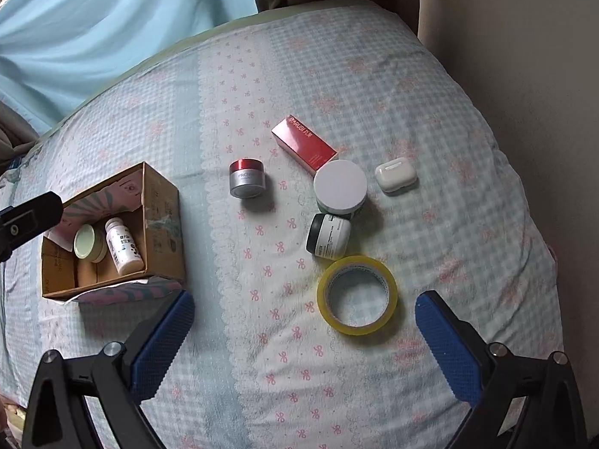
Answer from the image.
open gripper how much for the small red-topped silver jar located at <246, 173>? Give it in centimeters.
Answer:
approx. 5.1 centimeters
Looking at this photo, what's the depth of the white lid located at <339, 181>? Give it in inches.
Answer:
approx. 12.8 inches
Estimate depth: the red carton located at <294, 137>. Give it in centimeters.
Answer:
approx. 37.4 centimeters
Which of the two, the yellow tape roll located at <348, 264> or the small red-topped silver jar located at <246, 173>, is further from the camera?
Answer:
the small red-topped silver jar
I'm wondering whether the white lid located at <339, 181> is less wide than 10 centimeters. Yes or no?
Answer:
yes
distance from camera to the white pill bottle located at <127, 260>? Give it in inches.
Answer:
approx. 13.7 inches
